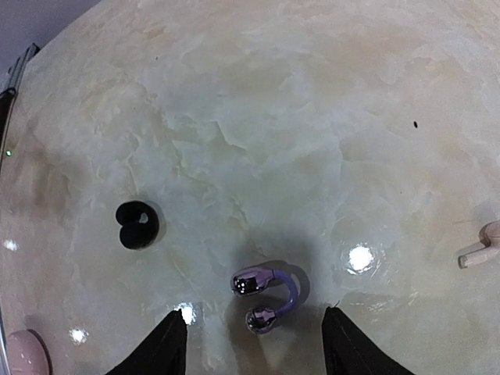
Would a rightward swipe starting at the purple earbud at pixel x=251, y=280, as seen by the camera, head toward the black earbud at pixel x=136, y=216?
No.
If this photo were flipped left to right, would the black earbud at pixel x=136, y=216 appear to the left or right of the purple earbud at pixel x=251, y=280?
Right.
